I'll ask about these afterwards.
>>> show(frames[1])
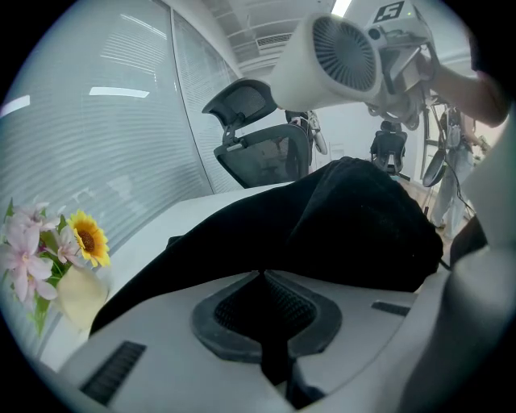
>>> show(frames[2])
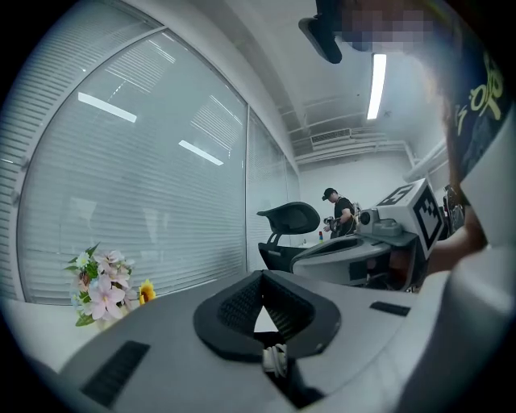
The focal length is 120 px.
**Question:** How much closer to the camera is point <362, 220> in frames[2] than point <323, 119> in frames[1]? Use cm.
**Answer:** 201.2 cm.

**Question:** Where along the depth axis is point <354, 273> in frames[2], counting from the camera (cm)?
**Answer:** 8.1 cm.

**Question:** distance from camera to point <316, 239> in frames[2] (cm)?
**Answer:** 252.9 cm.

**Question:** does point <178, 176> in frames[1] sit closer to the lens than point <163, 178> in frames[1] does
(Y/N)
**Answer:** N.

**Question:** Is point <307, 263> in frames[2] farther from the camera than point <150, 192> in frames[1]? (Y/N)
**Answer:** N.

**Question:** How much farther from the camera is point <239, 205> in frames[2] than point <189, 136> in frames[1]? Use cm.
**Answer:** 26.9 cm.

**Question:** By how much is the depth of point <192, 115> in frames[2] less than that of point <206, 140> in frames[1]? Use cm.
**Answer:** 17.3 cm.

